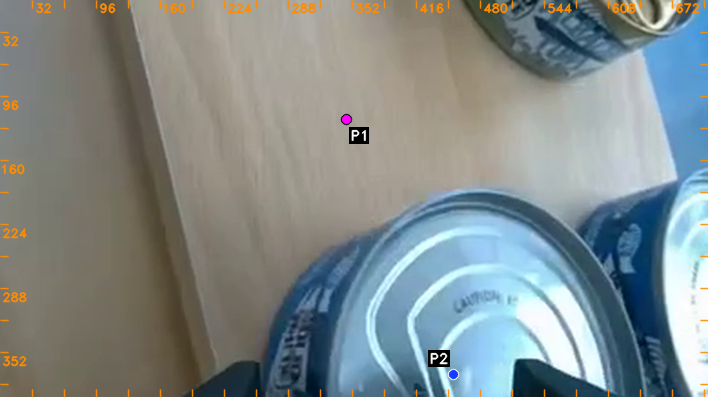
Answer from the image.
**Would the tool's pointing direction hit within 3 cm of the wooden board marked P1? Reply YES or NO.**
NO

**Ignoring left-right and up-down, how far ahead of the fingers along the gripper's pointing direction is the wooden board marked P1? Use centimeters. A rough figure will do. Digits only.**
6

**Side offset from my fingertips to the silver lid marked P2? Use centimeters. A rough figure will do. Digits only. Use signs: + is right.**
+1

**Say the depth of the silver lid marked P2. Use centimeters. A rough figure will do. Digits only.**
11

